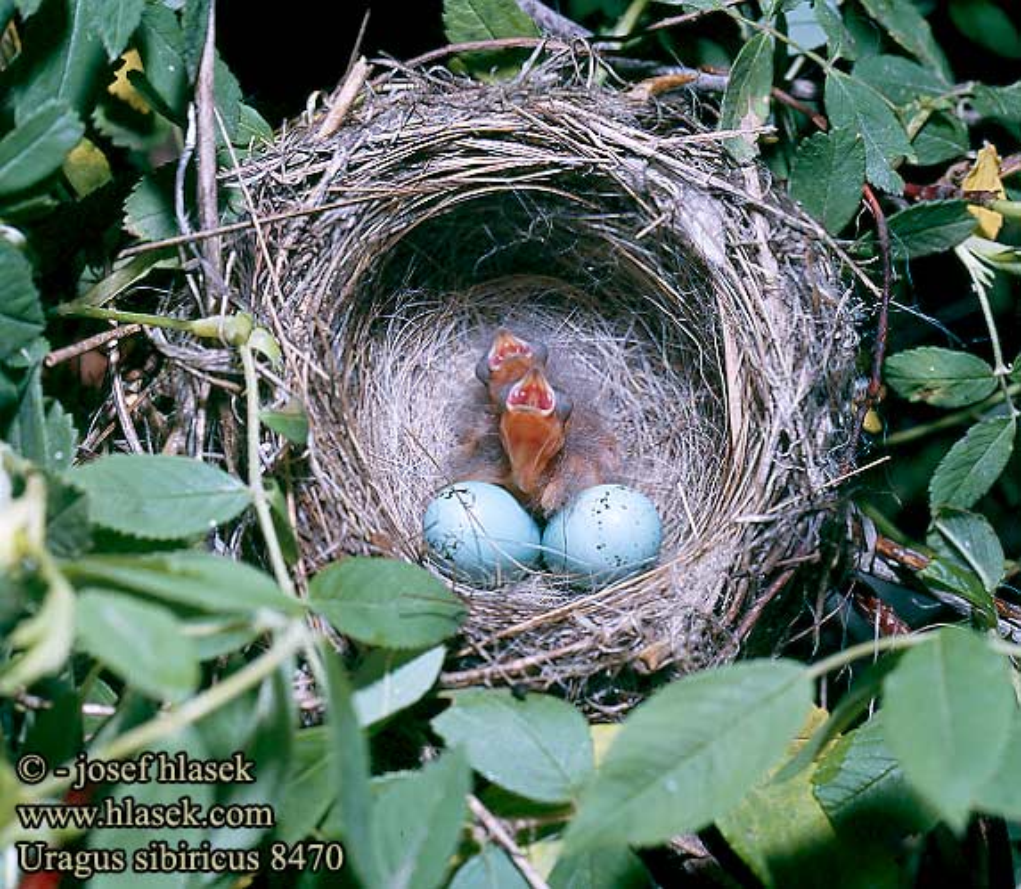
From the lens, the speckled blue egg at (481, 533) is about 254 millimetres away.
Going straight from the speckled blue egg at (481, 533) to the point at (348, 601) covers 79 millimetres.
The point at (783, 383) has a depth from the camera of 232 millimetres.
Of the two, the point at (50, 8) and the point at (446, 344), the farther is the point at (446, 344).
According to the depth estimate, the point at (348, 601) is 176 millimetres from the camera.
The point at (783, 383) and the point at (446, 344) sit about 85 millimetres from each other.
